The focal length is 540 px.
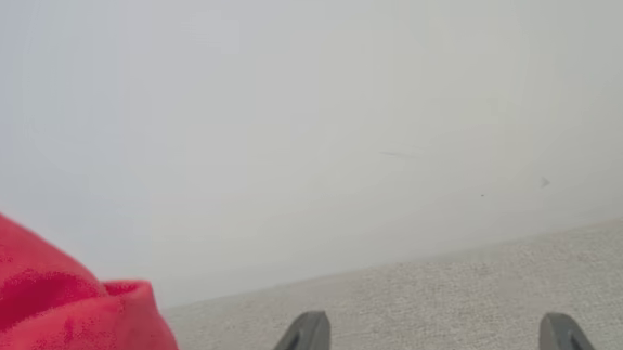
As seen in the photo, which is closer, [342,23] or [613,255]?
[613,255]

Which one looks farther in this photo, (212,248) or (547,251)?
(212,248)

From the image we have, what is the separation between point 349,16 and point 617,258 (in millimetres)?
301

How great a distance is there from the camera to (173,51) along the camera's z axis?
501 millimetres

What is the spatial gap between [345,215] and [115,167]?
21.4cm

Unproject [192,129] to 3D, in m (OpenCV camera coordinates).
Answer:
(-0.104, -0.039, 0.524)

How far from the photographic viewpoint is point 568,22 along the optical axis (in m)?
0.451

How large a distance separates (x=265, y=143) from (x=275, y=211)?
0.069 meters

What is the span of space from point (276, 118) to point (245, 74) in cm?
4.6

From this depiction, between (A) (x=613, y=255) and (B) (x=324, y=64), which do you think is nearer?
(A) (x=613, y=255)

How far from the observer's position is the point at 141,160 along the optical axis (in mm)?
539

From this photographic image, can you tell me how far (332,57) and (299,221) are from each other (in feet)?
0.530

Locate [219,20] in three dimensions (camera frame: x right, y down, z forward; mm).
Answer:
(-73, -128, 488)

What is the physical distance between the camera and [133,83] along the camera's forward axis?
0.514 m

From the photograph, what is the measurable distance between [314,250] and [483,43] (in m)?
0.259

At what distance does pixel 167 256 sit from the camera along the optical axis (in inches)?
22.52

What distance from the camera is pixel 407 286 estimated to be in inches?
12.60

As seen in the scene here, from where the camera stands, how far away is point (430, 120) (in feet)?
1.634

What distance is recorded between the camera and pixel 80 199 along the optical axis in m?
0.559

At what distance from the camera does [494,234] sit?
20.80 inches

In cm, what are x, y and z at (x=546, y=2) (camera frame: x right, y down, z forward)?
(20.1, -15.0, 44.9)
